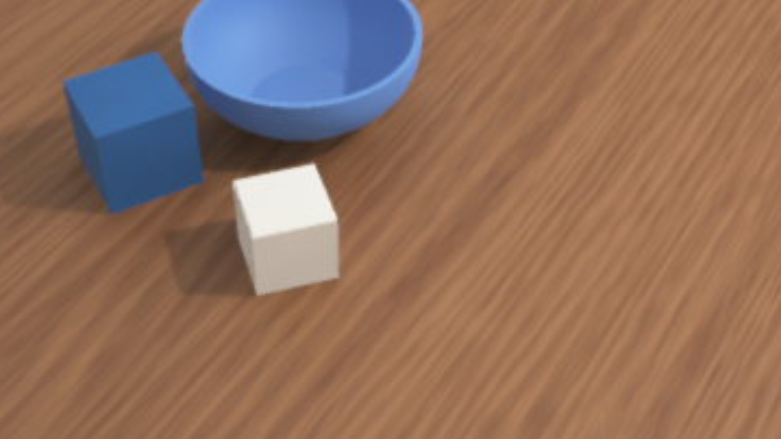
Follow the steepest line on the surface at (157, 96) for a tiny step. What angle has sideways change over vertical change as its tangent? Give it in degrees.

90

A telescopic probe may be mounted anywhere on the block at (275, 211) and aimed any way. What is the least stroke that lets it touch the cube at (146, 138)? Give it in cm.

3

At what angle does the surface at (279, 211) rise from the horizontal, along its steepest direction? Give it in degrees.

0

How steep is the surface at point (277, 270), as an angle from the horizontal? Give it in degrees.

90

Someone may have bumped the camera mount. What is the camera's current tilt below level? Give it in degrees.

45

